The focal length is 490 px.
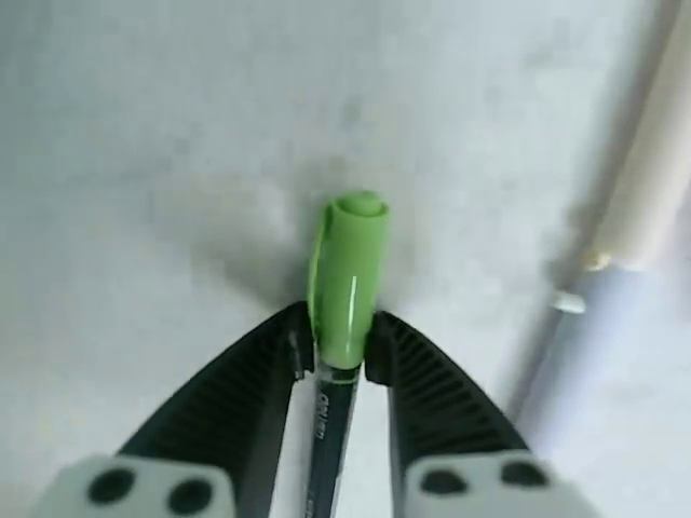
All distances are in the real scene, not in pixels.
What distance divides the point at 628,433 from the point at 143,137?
0.15 m

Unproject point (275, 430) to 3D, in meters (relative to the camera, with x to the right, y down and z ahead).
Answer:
(-0.017, 0.036, 0.102)

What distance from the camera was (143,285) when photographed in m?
0.13

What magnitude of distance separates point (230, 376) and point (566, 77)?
0.313ft

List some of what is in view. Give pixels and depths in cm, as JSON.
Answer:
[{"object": "green-capped pen", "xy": [346, 271], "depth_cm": 11.8}]

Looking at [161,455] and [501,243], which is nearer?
[161,455]

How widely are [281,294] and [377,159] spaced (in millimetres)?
44

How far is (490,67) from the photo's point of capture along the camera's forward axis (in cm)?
10.3

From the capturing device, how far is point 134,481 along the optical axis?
0.246 feet

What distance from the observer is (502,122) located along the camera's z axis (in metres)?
0.11

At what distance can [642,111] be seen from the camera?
0.348 feet

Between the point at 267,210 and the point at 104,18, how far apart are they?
0.170 ft

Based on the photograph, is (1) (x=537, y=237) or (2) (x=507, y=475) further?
(1) (x=537, y=237)

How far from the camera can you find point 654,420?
0.14m

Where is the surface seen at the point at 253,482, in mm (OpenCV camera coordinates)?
(-17, 38, 83)

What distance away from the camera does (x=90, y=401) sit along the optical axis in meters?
0.15

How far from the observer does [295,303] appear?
0.13m
